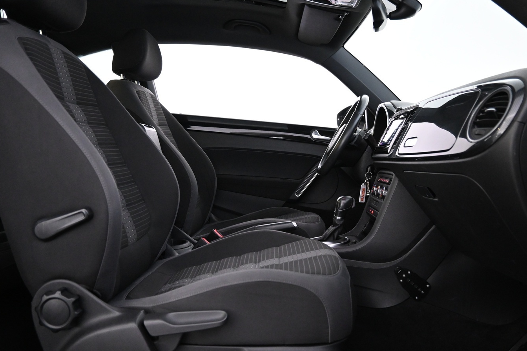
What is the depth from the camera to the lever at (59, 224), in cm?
77.7
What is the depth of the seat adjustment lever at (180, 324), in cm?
76.9
